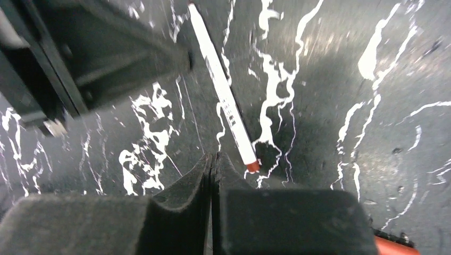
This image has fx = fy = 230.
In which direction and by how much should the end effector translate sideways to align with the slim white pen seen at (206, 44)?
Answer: 0.005 metres to the left.
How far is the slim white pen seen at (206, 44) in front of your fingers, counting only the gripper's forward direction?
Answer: 0.076 metres.
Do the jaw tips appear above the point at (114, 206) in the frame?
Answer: Yes.
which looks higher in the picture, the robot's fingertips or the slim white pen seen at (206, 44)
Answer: The slim white pen seen at (206, 44).
